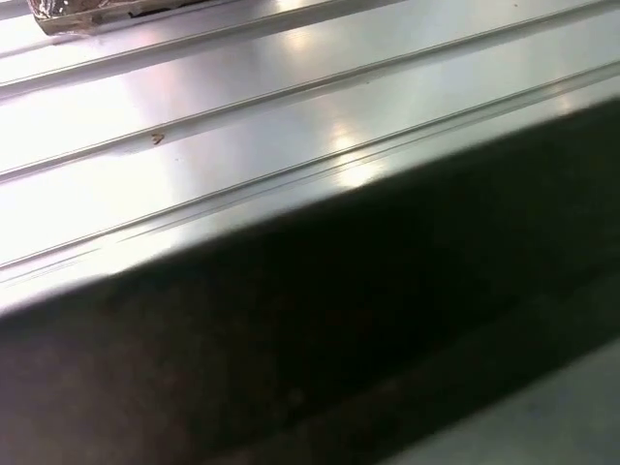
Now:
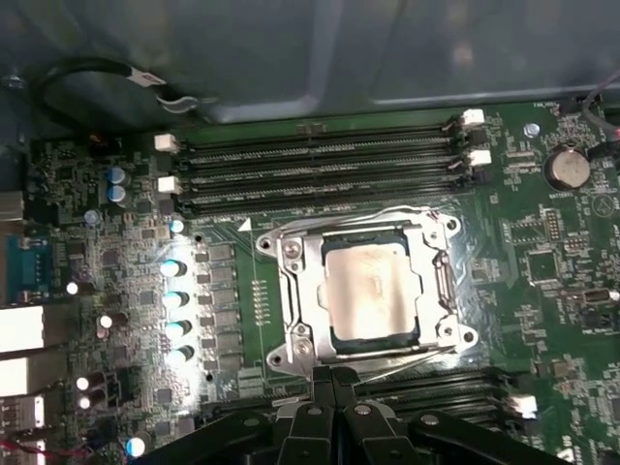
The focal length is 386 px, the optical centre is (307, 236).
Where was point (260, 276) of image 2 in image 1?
out of view
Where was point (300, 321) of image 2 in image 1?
out of view
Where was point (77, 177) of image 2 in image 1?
out of view
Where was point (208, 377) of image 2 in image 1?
out of view
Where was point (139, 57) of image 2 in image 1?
out of view
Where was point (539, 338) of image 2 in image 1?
out of view
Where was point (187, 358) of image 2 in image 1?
out of view
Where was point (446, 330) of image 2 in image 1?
out of view
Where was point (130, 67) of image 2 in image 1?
out of view
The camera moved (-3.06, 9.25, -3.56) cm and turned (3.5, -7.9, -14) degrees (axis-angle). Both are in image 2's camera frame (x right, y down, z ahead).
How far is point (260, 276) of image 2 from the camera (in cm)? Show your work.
In image 1: out of view, so can't triangulate
Estimated depth ~ 18.6 cm
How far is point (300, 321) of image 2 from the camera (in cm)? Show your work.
In image 1: out of view, so can't triangulate
Estimated depth ~ 18.2 cm
